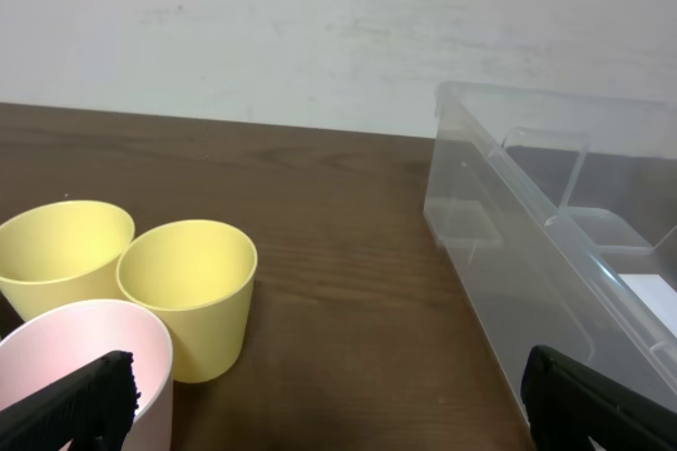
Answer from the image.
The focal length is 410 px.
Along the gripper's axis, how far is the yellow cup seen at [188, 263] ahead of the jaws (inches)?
Roughly 6.5 in
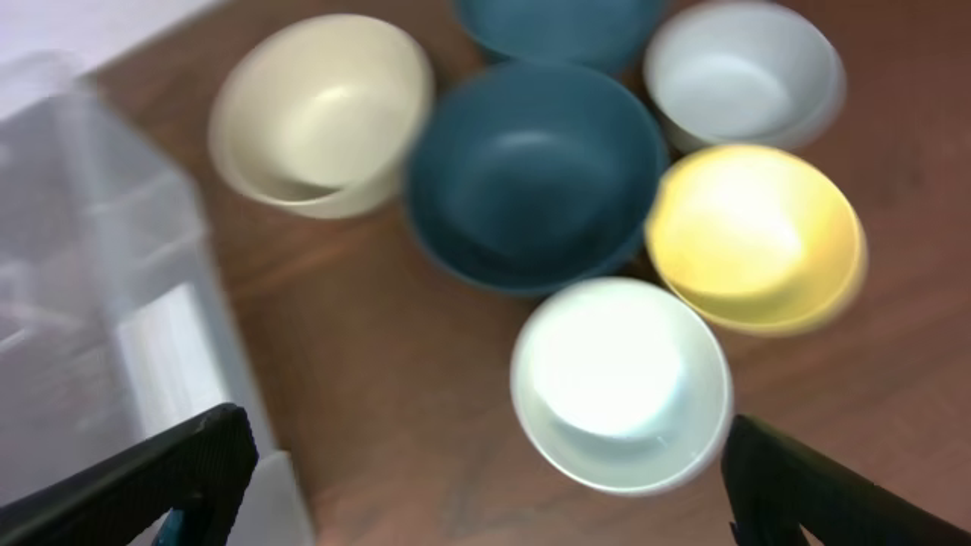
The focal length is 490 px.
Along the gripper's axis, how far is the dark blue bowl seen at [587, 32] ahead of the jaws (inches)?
Roughly 15.5 in
